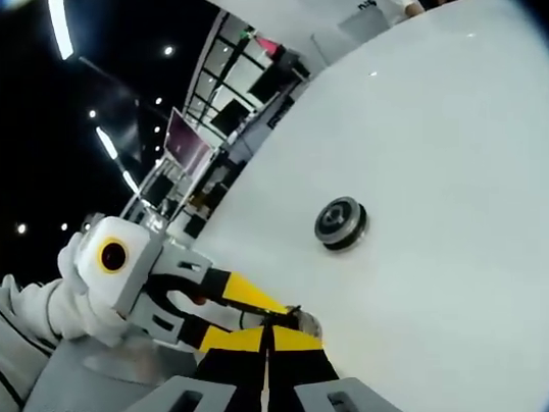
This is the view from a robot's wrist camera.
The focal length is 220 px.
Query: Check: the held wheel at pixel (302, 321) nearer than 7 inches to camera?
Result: Yes
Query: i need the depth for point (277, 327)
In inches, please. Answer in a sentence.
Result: Point (277, 327) sits 4 inches from the camera.
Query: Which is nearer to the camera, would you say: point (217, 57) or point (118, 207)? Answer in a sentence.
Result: In the comparison between point (217, 57) and point (118, 207), the closer to the camera is point (217, 57).
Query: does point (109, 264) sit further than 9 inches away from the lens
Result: No
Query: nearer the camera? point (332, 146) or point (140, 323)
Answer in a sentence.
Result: In the comparison between point (332, 146) and point (140, 323), the closer to the camera is point (140, 323).
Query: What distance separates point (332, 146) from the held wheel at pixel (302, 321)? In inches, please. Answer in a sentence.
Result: As the crow flies, point (332, 146) to the held wheel at pixel (302, 321) is 10 inches.
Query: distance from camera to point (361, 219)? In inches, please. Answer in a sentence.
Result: The image puts point (361, 219) at a depth of 6 inches.
